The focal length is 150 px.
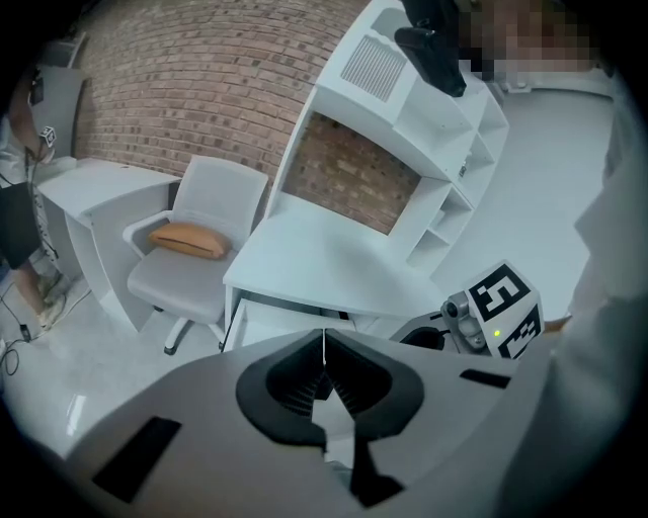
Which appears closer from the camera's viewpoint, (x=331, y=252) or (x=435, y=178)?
(x=331, y=252)

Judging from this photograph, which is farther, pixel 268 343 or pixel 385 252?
pixel 385 252

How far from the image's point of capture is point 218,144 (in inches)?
23.35

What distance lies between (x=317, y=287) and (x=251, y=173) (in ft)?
2.220

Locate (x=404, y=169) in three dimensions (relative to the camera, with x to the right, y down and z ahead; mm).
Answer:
(495, -527, 792)

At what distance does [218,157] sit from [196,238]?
17.41 inches

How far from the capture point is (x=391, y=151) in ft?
2.137

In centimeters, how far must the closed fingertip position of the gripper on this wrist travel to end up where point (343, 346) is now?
3.3

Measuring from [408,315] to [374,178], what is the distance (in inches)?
29.34

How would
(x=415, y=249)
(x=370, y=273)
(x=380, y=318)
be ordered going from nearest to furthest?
(x=380, y=318), (x=370, y=273), (x=415, y=249)

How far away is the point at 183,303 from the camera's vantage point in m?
0.436

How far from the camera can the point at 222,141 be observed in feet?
1.936

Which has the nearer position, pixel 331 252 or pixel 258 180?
pixel 331 252

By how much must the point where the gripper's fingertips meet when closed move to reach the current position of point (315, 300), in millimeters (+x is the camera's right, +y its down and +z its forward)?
(-23, 39, 199)

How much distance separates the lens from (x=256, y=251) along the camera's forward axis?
1.187 feet

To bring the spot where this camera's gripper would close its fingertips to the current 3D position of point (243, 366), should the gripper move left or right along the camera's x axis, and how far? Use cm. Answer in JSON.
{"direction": "left", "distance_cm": 4.2}

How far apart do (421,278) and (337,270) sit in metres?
0.597

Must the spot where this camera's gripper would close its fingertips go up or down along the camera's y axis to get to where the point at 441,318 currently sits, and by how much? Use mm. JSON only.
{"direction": "down", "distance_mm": 25}

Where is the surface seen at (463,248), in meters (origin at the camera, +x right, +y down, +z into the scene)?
(0.993, -0.056, 0.861)

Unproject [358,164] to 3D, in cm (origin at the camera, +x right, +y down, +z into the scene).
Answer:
(19.9, -50.6, 75.8)

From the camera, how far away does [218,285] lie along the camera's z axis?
571 mm

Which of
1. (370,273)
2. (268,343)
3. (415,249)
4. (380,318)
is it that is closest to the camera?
(268,343)

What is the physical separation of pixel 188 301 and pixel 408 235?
3.435 ft

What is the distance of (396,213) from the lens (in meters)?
0.942

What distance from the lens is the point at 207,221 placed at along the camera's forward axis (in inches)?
26.53

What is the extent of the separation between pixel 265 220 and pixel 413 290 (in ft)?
2.129

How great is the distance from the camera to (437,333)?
0.475 ft
